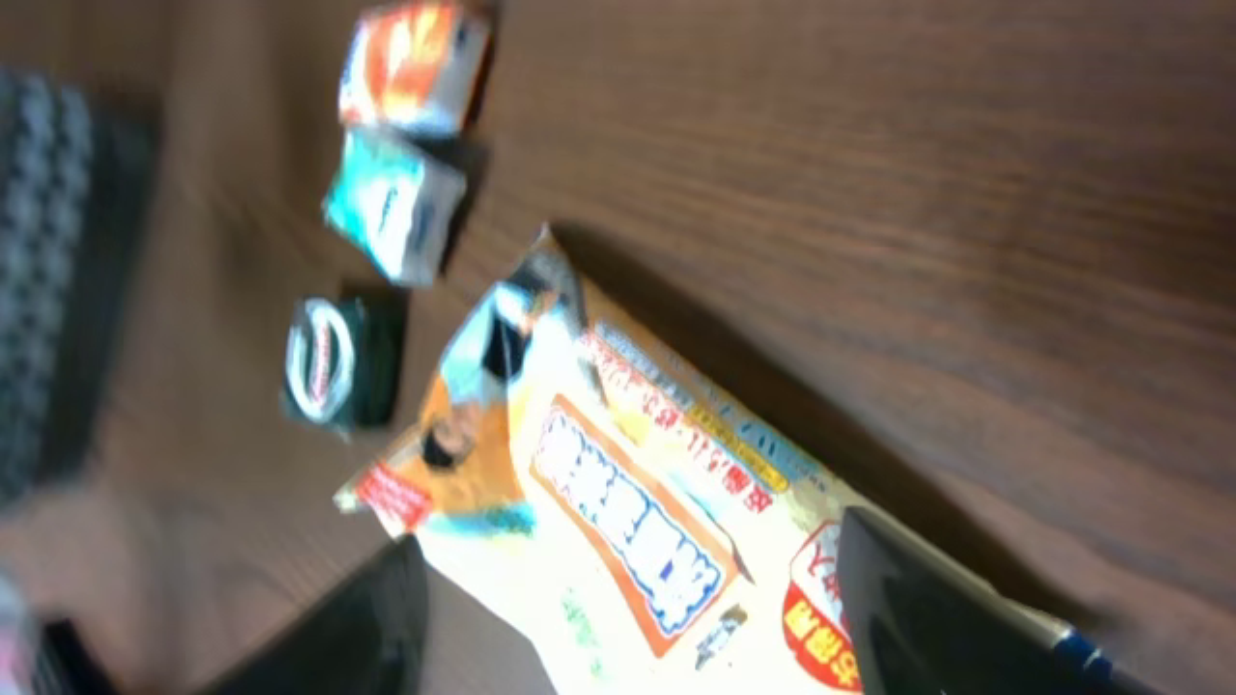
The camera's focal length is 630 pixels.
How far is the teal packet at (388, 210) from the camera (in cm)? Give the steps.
Physical span: about 5.3 cm
Edges: (372, 257), (411, 145)
Span in the image = sqrt((411 - 372)^2 + (257 - 145)^2) = 119 px
Distance = focal length * physical span / span in the image = 630 * 5.3 / 119 = 28.1 cm
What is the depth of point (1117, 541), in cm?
15.5
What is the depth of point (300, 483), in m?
0.356
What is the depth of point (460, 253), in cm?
29.7
